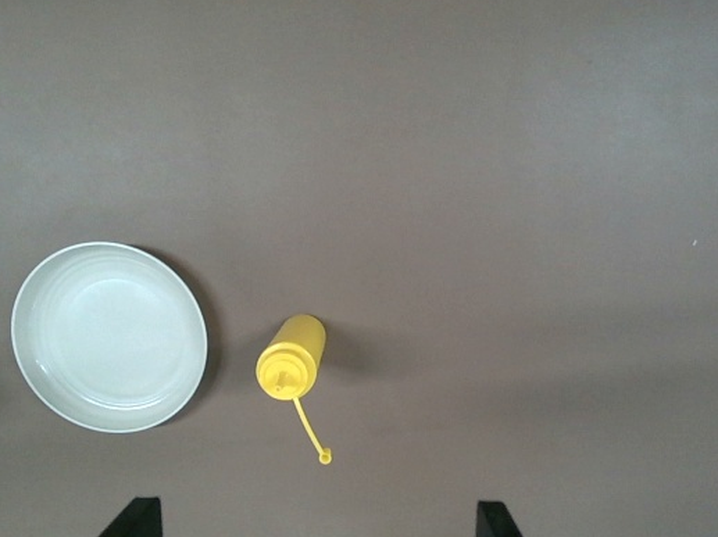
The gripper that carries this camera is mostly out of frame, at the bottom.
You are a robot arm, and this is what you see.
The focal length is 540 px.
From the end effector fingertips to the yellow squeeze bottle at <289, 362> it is ten inches.
